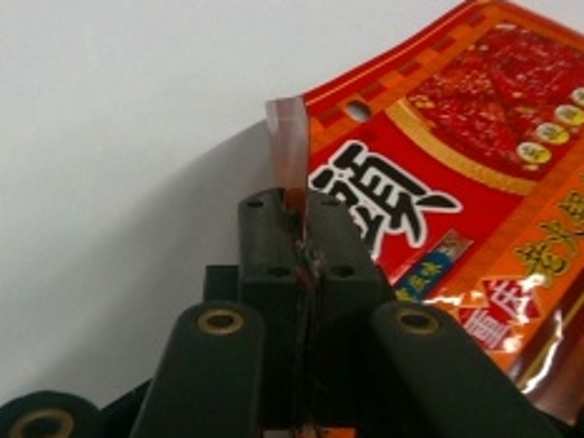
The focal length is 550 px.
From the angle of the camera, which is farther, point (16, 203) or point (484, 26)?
point (484, 26)

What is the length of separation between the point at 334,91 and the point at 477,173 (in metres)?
0.05

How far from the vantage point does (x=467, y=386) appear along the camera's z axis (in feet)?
0.21

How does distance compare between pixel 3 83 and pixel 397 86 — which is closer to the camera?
pixel 3 83

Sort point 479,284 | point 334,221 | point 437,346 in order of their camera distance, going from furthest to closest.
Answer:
point 479,284 → point 334,221 → point 437,346

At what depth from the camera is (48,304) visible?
115 mm

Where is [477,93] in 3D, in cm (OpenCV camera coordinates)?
(5.4, -3.7, 16.8)

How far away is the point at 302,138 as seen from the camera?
0.370 feet

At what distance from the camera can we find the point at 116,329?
116 mm

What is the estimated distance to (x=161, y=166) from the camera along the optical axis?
141 millimetres

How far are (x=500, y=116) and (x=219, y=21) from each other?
91 mm

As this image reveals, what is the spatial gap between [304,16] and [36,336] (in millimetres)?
133

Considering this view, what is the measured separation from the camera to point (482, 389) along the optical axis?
6.3 centimetres

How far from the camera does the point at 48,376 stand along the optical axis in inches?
4.25

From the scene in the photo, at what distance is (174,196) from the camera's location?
137mm

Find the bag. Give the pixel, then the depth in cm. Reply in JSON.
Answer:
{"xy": [507, 181], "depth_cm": 14.7}

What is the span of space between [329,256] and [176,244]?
2.19 inches

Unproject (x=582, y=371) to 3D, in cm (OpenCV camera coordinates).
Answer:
(5.6, 3.0, 11.1)
